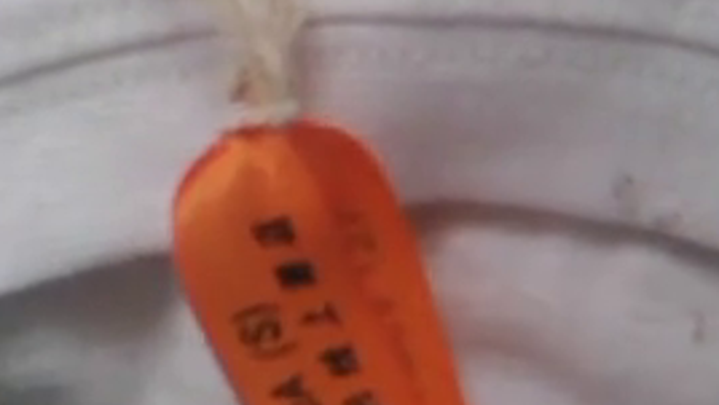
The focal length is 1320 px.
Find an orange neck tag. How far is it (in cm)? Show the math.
Location: (296, 250)
Opposite edges: (176, 226), (374, 158)
Apparent size = sqrt((374 - 176)^2 + (226 - 158)^2) = 209 px
Actual size ≈ 1.7 cm
Depth = focal length * actual size / apparent size = 1320 * 1.7 / 209 = 10.7 cm
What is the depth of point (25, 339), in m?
0.123
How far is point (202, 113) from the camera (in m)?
0.117
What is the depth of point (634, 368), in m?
0.122
